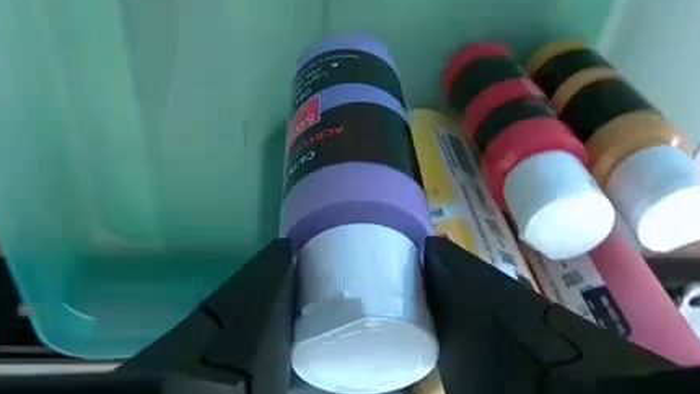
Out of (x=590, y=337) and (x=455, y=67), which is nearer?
(x=590, y=337)

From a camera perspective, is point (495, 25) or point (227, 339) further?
point (495, 25)

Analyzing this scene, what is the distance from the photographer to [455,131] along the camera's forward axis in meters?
0.23

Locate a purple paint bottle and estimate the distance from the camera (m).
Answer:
(354, 163), 0.113 m

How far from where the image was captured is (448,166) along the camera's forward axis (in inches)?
8.13

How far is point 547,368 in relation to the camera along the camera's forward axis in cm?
6.2

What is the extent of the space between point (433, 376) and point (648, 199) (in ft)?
0.27

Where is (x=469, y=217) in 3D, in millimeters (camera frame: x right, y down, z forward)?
(40, 7, 184)

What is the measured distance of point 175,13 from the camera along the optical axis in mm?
208

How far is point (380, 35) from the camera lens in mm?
222

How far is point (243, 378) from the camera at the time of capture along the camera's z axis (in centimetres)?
6.1

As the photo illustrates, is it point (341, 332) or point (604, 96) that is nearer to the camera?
point (341, 332)

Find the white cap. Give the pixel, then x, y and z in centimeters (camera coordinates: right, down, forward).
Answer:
[363, 316], at (0.2, 2.0, 9.1)

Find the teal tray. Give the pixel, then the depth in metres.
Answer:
(129, 132), 0.240 metres

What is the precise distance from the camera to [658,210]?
6.36 inches

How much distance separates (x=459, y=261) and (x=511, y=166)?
8.9 centimetres

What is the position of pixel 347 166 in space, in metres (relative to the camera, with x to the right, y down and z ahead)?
(-0.001, -0.006, 0.112)

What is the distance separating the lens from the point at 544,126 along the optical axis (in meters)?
0.18

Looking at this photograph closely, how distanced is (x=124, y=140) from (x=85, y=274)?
75 millimetres

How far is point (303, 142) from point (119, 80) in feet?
0.46
